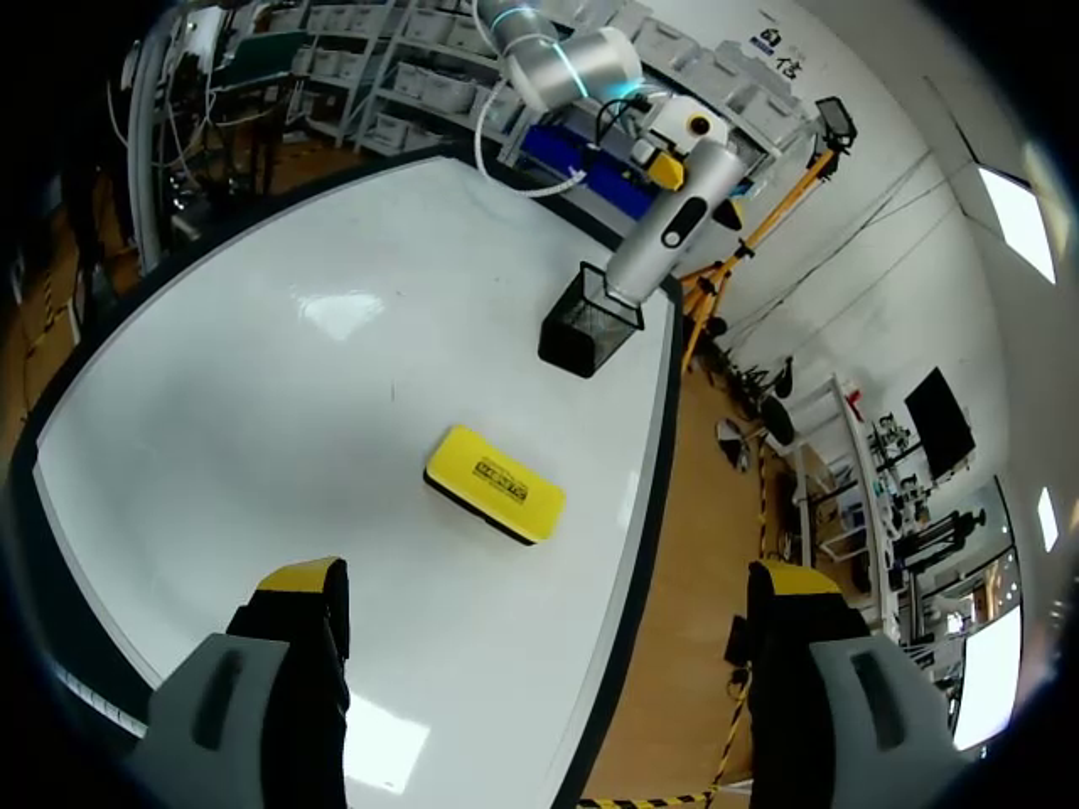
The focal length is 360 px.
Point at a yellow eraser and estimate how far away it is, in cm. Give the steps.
Location: (477, 476)
Edges: (438, 448), (553, 525)
Span in the image = sqrt((553 - 438)^2 + (525 - 448)^2) = 138 px
Real span ≈ 10.7 cm
Distance = focal length * real span / span in the image = 360 * 10.7 / 138 = 27.9 cm
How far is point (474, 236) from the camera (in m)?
0.470
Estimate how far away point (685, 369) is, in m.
2.125
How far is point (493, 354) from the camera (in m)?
0.368
